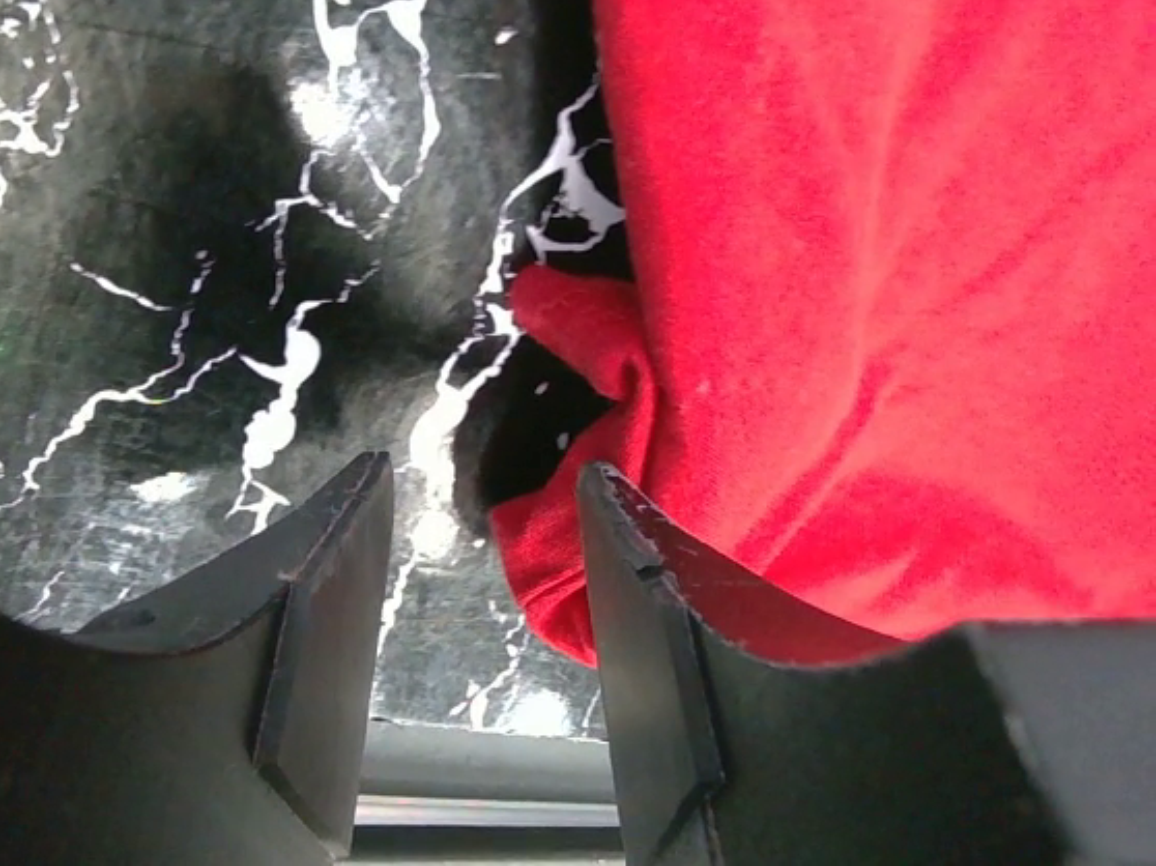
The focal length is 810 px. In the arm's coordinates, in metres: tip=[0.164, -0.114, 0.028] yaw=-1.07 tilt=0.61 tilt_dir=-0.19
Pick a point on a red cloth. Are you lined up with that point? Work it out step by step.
Red cloth: at (835, 349)
Spot straight below the gripper: (443, 429)
Error right in the picture ≈ 0.067 m
Error up in the picture ≈ 0.022 m
Picture right, in the arm's axes = (cos(yaw), sin(yaw)) = (cos(-1.07), sin(-1.07)) = (0.480, -0.877)
Picture up, in the arm's axes = (-sin(yaw), cos(yaw)) = (0.877, 0.480)
Move = error right × picture right + error up × picture up = 0.067 × (0.480, -0.877) + 0.022 × (0.877, 0.480) = (0.051, -0.048) m
Goal = tip + move = (0.164, -0.114) + (0.051, -0.048) = (0.215, -0.162) m
Distance to move = √(0.051² + (-0.048)²) = 0.070 m
Lined up (within 0.02 m)? 0.070 ≥ 0.02, so no
